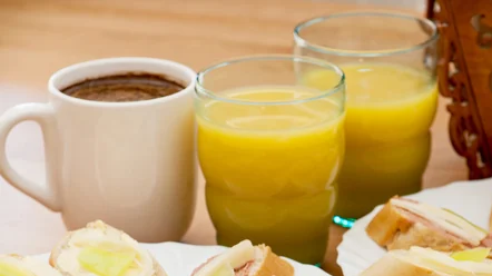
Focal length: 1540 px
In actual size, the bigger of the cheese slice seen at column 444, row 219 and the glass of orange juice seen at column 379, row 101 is the glass of orange juice.
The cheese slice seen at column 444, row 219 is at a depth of 82.2 cm.
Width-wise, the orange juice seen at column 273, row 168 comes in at 7.2 cm.
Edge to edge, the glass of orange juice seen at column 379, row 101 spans 7.2 cm.
